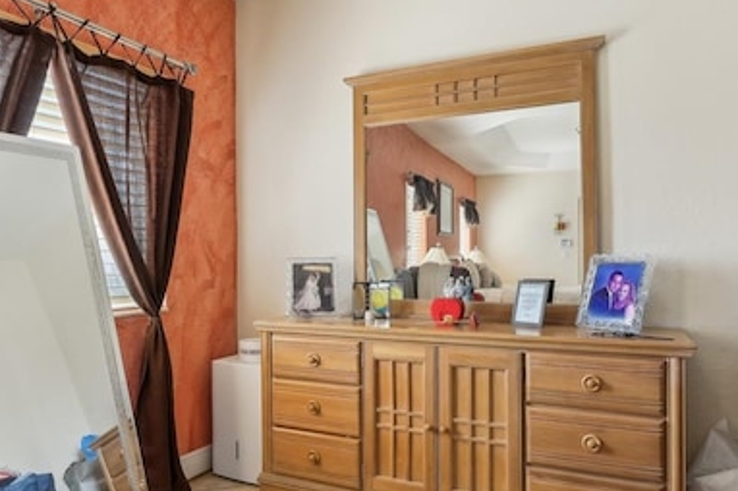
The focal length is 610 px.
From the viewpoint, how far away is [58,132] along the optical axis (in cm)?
244

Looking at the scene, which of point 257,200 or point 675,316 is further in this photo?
point 257,200

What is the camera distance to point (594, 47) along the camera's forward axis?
280 cm

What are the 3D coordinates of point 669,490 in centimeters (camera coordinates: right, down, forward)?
(101, 84, 223)

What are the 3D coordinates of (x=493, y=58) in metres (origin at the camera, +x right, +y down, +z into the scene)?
(0.56, -0.86, 2.93)

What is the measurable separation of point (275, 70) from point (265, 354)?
1.63 metres

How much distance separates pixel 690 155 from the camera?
2.68m

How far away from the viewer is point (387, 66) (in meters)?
3.19

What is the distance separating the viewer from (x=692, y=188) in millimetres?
2674

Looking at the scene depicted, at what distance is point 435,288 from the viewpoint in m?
3.07

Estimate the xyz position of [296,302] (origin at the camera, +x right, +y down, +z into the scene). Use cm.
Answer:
(-39, 30, 312)

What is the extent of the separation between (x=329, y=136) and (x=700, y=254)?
5.87ft

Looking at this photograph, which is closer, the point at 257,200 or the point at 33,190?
the point at 33,190

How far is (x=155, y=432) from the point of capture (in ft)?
8.90

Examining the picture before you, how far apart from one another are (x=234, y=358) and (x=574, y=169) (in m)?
1.97

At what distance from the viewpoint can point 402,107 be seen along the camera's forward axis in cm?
312

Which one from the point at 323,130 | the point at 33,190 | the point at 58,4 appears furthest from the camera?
the point at 323,130

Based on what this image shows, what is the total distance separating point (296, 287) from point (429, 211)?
78 cm

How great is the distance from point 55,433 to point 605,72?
8.53 ft

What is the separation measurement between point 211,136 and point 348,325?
1377mm

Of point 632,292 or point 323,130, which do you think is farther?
point 323,130

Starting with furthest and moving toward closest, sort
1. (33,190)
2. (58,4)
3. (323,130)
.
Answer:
(323,130) → (58,4) → (33,190)

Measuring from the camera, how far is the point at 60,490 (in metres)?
1.66
